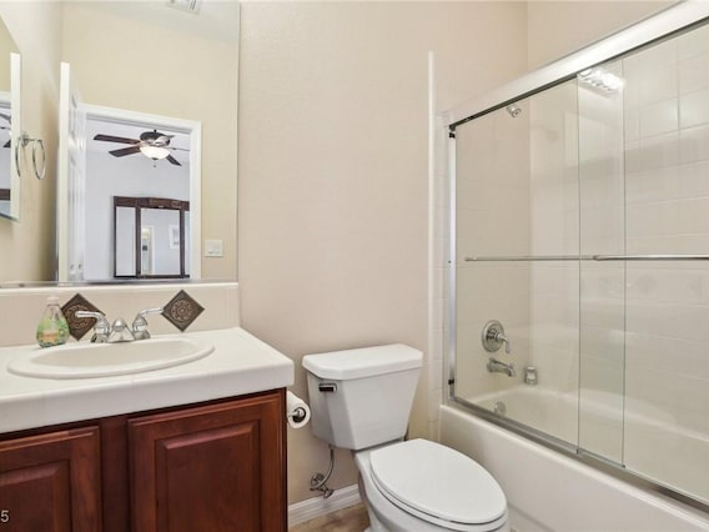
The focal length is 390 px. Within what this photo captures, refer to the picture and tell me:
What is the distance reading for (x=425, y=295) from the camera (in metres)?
1.89

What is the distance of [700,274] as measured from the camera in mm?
1574

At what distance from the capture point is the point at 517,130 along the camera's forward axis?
192 centimetres

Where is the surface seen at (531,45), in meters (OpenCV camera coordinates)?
(1.02, -1.27, 2.30)

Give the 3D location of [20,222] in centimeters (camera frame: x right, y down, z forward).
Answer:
(-99, -13, 112)

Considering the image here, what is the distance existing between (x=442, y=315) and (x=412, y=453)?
73 centimetres

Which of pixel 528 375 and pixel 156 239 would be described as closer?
pixel 156 239

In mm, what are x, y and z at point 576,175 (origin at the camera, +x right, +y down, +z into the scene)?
(1057, -433, 1914)

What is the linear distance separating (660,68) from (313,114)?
4.48 feet

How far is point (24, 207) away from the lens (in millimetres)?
1117

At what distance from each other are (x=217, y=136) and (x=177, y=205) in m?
0.29

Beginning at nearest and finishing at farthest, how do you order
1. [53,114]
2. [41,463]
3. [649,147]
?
[41,463] → [53,114] → [649,147]

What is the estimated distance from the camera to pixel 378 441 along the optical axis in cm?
148

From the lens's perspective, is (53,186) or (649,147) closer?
(53,186)

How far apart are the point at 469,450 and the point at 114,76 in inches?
78.0

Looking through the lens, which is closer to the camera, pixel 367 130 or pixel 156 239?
pixel 156 239

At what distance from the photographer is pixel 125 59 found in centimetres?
126

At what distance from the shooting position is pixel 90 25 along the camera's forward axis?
1220 mm

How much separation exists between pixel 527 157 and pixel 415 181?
652mm

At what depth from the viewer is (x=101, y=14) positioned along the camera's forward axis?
1.23 meters

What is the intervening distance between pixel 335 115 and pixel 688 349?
5.61 feet

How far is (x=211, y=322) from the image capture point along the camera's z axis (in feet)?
4.44

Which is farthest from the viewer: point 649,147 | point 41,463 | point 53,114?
point 649,147
